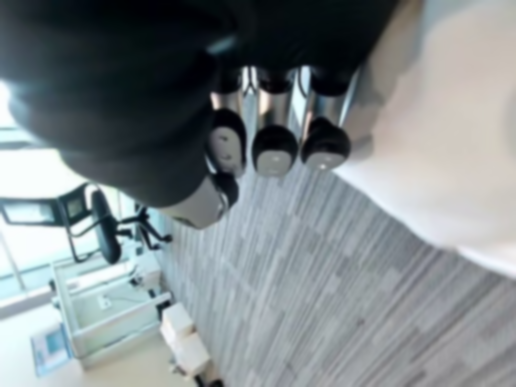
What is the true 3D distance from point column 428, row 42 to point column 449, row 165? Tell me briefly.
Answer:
0.049 metres
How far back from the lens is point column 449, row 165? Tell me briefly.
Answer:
Depth: 0.101 metres.
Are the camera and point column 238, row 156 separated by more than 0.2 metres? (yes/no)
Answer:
No
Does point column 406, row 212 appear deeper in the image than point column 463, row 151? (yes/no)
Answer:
Yes
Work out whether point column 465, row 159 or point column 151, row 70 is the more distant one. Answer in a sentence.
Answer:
My answer is point column 465, row 159.
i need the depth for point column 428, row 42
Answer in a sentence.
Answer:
The camera is 0.083 metres from point column 428, row 42.
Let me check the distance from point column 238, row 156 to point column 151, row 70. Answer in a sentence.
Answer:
My estimate is 0.070 metres.
